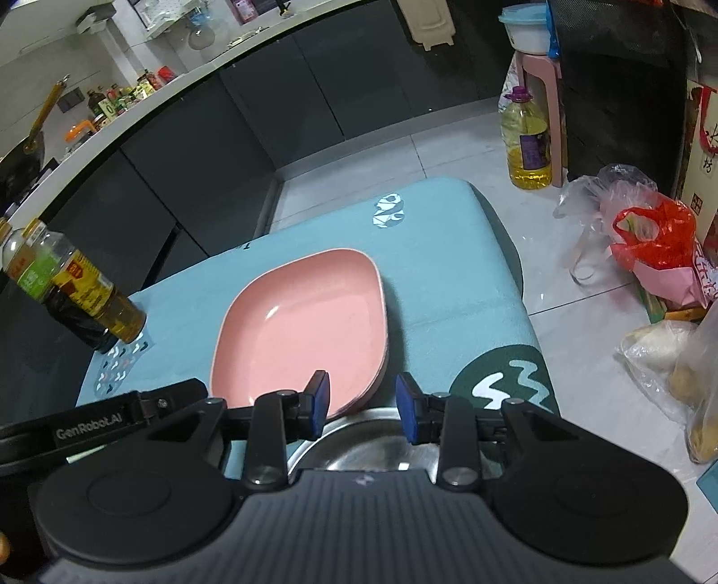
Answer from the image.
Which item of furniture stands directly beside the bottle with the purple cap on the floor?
A pink stool
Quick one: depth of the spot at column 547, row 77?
69.7 centimetres
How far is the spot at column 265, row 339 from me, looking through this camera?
27.3 centimetres
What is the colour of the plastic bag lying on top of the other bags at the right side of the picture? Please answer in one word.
Red
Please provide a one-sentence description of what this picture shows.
A robotic gripper is positioned above a cloth-covered surface holding a basin and a metal bowl, in a kitchen with dark cabinets, bottles and plastic bags.
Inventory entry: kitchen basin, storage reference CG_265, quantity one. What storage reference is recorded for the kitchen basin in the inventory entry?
CG_265
